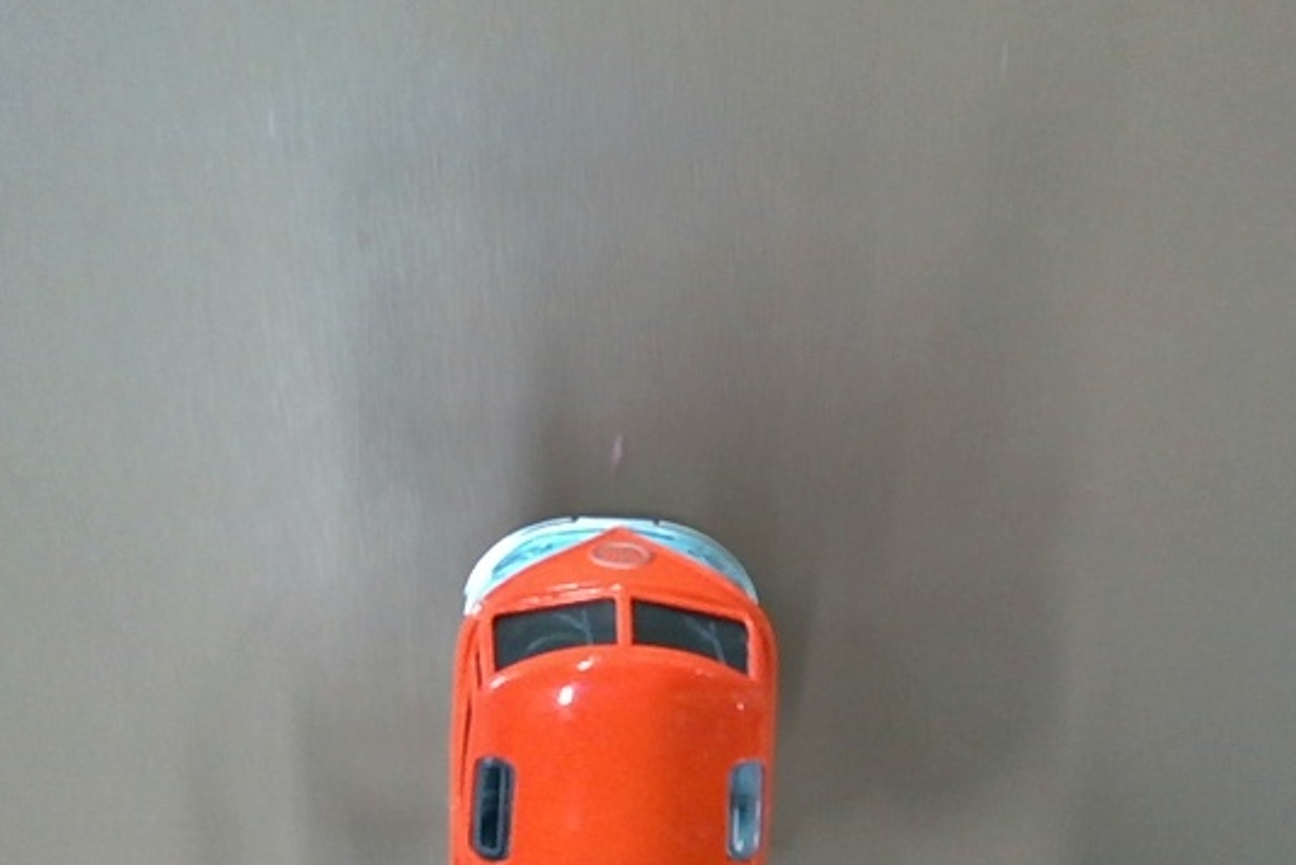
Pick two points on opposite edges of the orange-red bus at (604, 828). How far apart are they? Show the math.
Real size ≈ 4.5 cm
Opposite edges: (452, 824), (769, 834)
Size in the image = √((769 - 452)² + (834 - 824)²) = 317 px
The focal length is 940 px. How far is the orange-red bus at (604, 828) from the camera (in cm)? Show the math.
Distance = focal length · real size / size in the image = 940 · 4.5 / 317 = 13.3 cm
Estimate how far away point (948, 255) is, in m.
0.164
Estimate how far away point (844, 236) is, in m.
0.162
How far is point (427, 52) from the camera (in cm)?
15.1
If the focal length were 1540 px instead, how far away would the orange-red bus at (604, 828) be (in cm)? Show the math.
Distance = focal length · real size / size in the image = 1540 · 4.5 / 317 = 21.9 cm
